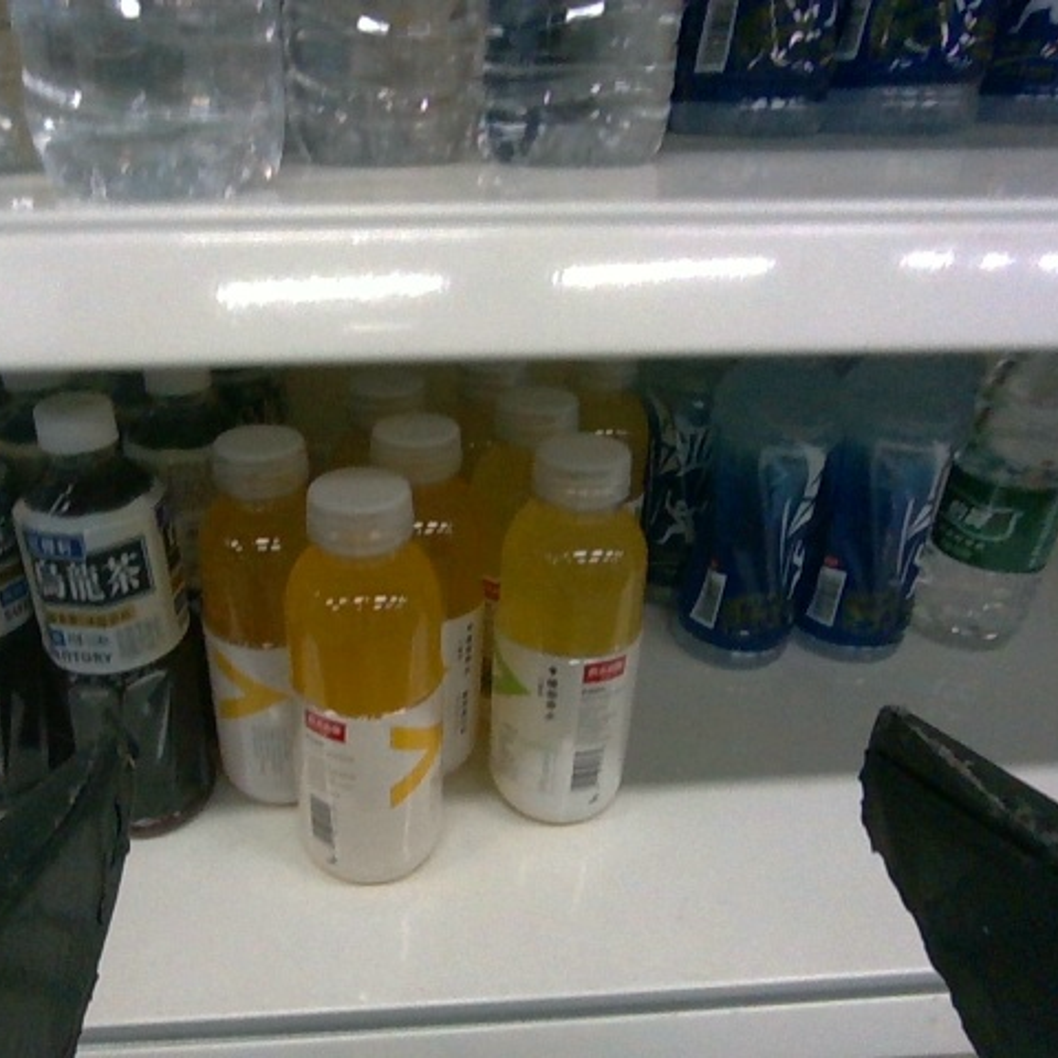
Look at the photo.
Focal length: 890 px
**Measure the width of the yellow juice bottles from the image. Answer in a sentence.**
The physical width of the yellow juice bottles comes out to 2.4 inches.

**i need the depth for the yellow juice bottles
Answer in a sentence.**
The yellow juice bottles appears at a camera distance of 13.3 inches.

